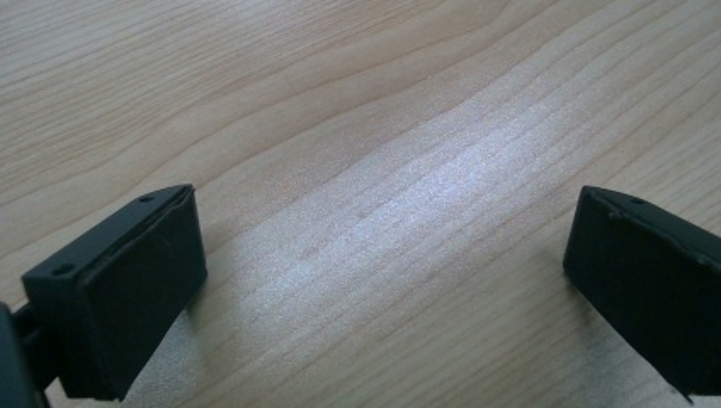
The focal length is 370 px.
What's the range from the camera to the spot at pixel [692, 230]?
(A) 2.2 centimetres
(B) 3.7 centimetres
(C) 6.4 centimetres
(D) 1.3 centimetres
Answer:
C
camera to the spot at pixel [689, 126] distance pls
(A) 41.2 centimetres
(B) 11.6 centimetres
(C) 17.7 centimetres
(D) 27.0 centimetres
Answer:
B
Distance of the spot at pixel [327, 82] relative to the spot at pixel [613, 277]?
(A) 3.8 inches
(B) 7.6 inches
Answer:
A
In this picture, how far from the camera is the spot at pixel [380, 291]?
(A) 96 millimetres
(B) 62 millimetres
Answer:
A
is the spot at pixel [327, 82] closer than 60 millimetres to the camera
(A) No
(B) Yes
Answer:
A
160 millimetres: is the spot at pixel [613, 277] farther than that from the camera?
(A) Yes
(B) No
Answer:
B
